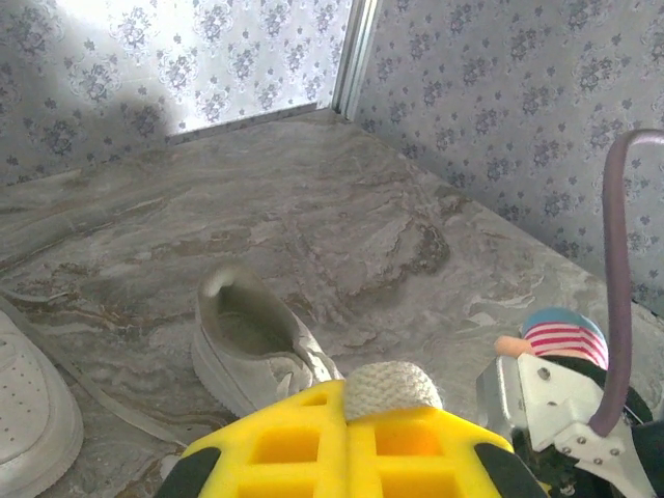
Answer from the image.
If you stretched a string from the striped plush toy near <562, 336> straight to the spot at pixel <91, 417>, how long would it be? 43.6 centimeters or so.
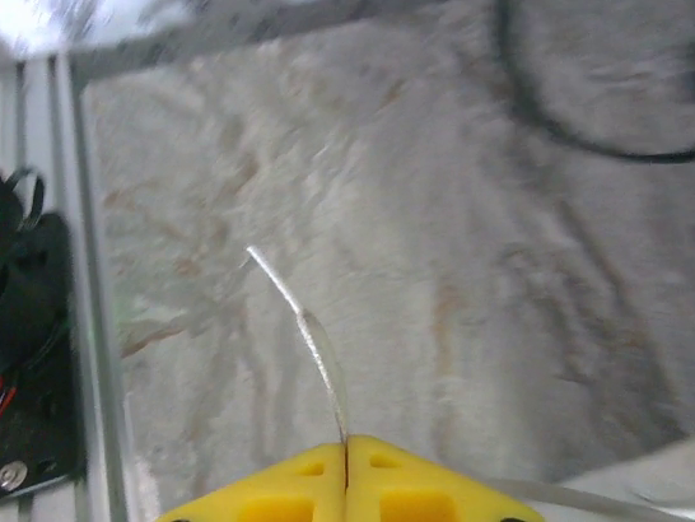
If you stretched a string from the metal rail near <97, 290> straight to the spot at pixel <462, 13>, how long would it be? 43.5 centimeters or so.
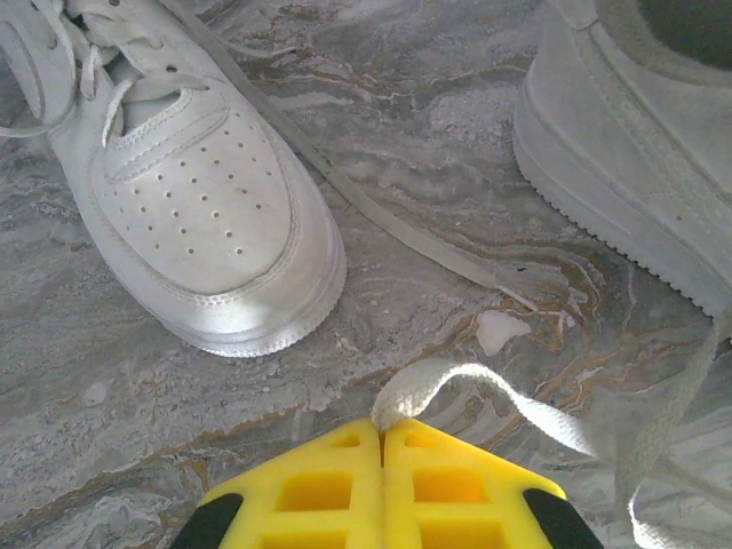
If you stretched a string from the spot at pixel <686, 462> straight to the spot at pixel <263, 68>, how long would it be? 28.5 centimeters or so.
